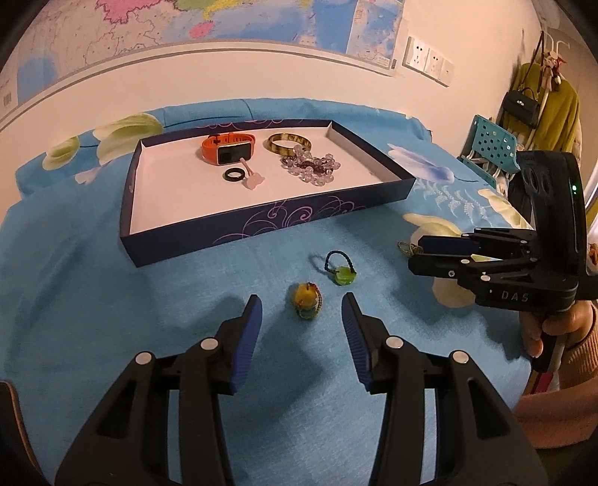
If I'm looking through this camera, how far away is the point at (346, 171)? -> 28.2 centimetres.
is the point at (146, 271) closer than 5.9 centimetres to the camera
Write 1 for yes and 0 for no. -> 0
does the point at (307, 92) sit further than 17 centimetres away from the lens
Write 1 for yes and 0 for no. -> 1
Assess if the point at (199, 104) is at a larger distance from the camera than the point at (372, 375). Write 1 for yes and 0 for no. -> 1
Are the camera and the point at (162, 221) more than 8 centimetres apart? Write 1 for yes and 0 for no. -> 1
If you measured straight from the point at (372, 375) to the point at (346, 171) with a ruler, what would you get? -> 25.8 centimetres.
